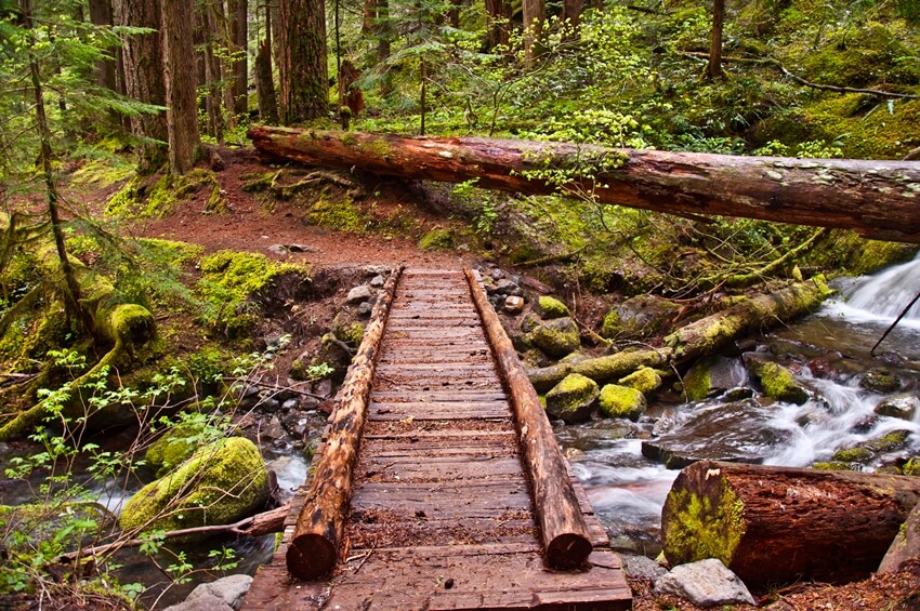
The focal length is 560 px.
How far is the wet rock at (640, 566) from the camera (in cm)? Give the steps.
Opposite edges: (622, 565), (668, 571)
Real size ≈ 33.2 cm
Size in the image = √((668 - 622)² + (571 - 565)²) = 46 px
Distance from the camera = focal length · real size / size in the image = 560 · 33.2 / 46 = 404.2 cm
